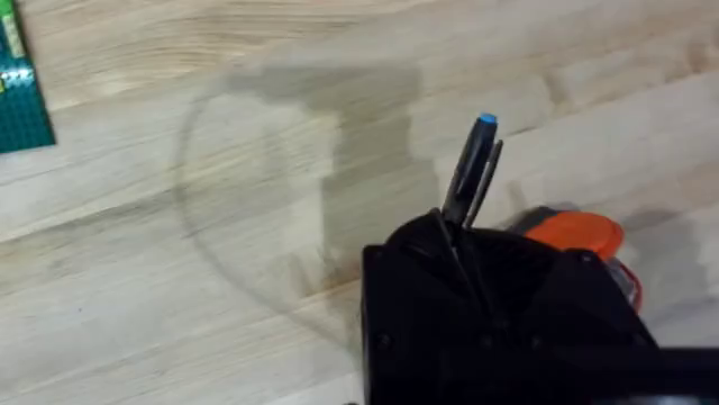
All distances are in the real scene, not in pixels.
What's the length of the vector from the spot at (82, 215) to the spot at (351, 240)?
24.2 cm.

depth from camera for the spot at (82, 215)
36.5 cm.

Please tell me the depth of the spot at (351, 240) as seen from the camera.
39.3 cm.

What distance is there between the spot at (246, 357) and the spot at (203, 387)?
5.1 cm.

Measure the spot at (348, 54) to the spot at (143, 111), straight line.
18.8 cm.

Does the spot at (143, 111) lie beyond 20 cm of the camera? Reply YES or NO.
YES.

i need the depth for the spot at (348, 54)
36.9 cm.

